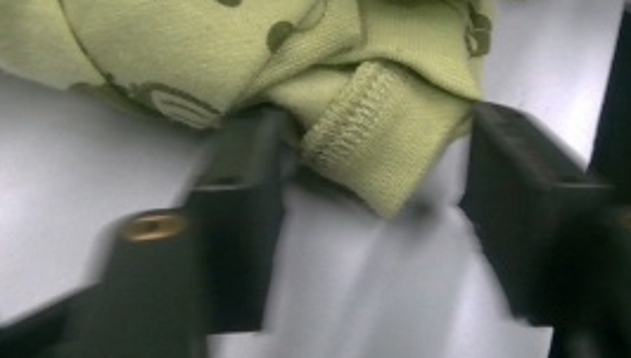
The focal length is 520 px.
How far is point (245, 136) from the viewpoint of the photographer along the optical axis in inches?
3.34

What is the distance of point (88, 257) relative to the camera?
101 mm

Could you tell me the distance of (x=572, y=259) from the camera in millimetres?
70

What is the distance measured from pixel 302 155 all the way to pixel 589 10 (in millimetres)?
109

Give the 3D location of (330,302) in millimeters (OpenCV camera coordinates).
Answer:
(3, 24, 101)

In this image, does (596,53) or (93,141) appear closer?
(93,141)

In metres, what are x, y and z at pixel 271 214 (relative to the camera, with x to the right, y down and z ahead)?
(-0.006, 0.005, 0.079)

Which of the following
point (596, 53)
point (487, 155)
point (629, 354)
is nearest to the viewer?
point (629, 354)

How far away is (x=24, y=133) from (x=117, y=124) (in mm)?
18

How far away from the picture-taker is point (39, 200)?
104 millimetres

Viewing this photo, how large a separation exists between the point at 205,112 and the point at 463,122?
0.158 ft

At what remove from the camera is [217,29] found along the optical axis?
0.086m

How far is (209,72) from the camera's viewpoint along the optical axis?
86mm

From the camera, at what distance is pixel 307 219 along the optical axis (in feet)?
0.341

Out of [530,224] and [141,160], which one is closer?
[530,224]

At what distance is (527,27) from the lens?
14.1 cm

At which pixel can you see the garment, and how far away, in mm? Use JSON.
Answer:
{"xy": [200, 1], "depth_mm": 86}
